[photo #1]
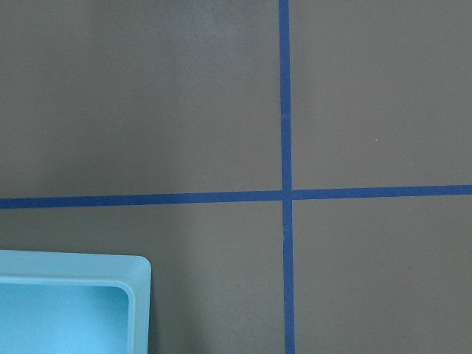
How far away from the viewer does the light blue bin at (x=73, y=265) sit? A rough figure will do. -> 11 inches
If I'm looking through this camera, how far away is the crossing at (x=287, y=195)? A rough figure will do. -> 14 inches
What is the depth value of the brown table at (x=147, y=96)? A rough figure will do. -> 13 inches
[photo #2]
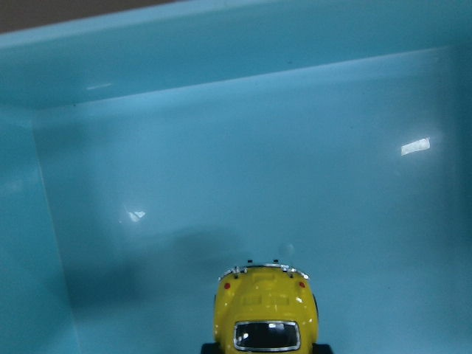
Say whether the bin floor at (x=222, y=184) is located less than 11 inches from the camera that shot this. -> yes
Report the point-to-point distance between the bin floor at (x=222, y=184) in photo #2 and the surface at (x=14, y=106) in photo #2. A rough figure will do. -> 5 inches
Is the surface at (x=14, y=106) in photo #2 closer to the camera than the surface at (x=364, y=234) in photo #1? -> yes
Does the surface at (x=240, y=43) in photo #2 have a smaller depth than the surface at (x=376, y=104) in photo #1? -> yes
